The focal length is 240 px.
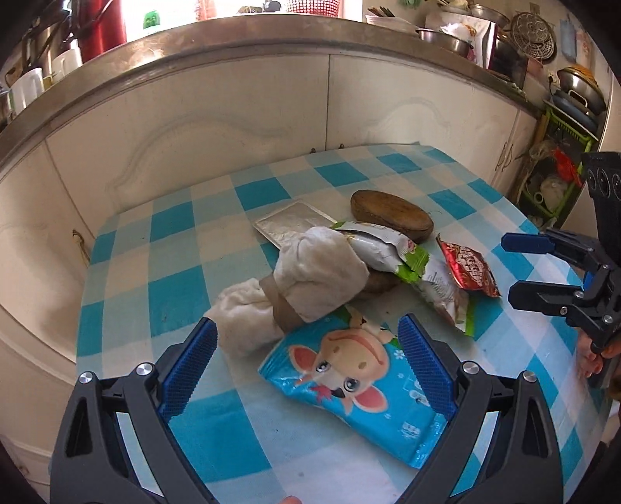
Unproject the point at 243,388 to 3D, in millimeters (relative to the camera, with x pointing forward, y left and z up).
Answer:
(128, 39, -84)

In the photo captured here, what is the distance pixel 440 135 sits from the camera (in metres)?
0.435

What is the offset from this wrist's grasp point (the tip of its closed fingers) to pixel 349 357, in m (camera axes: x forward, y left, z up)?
(0.001, -0.026, -0.027)

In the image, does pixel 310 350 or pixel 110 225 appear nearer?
pixel 310 350

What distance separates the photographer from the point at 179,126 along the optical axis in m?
0.233

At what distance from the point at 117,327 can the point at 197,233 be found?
123 millimetres

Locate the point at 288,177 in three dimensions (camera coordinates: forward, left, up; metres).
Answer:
(0.297, 0.024, 0.099)

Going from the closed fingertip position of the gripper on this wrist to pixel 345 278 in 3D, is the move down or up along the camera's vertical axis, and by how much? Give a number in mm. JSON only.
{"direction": "up", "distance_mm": 21}

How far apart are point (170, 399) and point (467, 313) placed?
0.650ft

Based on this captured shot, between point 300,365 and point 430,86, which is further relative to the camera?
point 430,86

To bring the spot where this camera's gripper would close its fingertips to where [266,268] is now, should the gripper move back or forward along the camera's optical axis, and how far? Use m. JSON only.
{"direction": "forward", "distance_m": 0.065}

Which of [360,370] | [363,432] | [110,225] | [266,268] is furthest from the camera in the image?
[110,225]

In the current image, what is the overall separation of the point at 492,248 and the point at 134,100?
0.450 metres

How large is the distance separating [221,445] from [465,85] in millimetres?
688

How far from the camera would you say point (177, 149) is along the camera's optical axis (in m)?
0.253

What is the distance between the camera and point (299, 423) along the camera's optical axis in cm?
11.4

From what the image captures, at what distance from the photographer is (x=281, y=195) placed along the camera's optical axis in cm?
26.8

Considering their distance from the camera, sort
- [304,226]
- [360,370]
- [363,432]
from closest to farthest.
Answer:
[363,432] → [360,370] → [304,226]

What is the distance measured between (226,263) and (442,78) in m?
0.508

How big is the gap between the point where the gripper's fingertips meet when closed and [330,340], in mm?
26

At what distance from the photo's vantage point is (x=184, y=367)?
0.074m

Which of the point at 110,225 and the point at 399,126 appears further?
the point at 399,126

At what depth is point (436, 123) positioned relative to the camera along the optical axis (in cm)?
40.5

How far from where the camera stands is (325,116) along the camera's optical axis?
0.312m

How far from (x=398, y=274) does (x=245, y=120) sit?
0.873ft

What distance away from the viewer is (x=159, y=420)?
4.4 cm

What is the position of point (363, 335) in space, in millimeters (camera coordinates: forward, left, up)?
(141, -36, -52)
